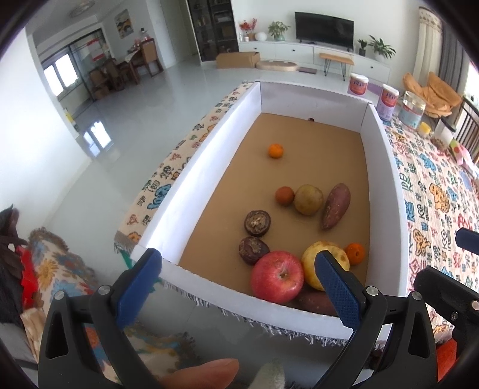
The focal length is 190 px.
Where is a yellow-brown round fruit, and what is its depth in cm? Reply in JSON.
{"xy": [308, 197], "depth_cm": 26.8}
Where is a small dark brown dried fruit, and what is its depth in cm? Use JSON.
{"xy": [253, 247], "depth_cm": 25.0}
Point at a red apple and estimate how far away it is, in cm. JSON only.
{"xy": [277, 276], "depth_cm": 19.6}
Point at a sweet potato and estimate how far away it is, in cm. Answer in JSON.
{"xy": [338, 200], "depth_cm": 26.4}
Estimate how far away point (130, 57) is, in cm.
243.3
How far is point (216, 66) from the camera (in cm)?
259.4
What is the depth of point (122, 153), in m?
1.482
